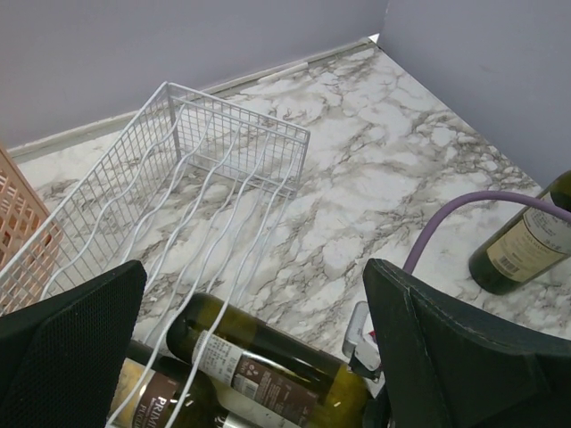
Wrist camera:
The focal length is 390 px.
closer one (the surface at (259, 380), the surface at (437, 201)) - The surface at (259, 380)
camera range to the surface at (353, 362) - 28 cm
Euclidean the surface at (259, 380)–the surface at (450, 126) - 59 cm
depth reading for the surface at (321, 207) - 60 cm
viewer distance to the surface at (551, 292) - 56 cm
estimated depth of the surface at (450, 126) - 74 cm
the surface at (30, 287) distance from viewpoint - 37 cm
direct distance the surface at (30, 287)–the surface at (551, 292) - 66 cm
